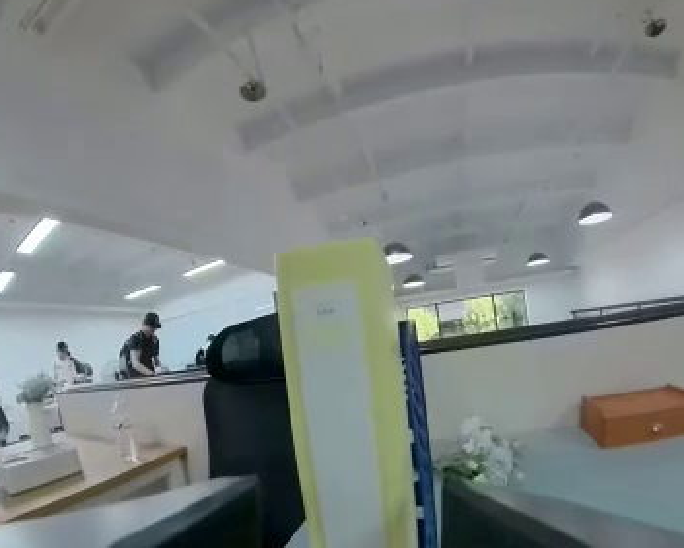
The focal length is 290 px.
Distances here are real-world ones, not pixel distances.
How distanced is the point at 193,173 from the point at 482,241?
5.310 m

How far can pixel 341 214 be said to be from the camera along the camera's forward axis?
17.578 ft

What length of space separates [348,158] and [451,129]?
56.22 inches

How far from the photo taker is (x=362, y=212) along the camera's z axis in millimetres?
5302

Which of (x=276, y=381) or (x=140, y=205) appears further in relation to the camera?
(x=140, y=205)

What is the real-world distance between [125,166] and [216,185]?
46.81 inches

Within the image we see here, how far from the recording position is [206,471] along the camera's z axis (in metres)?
0.814

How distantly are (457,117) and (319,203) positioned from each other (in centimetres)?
250.6

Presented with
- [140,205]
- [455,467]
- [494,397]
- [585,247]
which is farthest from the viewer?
[585,247]

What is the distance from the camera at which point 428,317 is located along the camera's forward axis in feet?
19.582

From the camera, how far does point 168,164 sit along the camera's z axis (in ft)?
8.807

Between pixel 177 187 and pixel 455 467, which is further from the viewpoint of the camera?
pixel 177 187

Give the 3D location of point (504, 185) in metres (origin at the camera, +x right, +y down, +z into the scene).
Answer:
(2.632, -1.543, 4.521)

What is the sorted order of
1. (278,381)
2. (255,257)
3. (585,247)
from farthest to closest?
(585,247)
(255,257)
(278,381)

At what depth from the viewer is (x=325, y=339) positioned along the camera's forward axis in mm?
101

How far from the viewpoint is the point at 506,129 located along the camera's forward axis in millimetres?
3536

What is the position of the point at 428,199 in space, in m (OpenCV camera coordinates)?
(1.448, -1.299, 4.935)

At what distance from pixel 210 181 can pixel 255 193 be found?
83.0 centimetres

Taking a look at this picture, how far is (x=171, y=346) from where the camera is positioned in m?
5.843

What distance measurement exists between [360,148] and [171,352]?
5541 mm

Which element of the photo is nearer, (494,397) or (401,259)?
(494,397)

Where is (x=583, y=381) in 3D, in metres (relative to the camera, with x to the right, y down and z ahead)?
(0.591, 0.233, 0.552)

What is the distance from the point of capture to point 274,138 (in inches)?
144.38
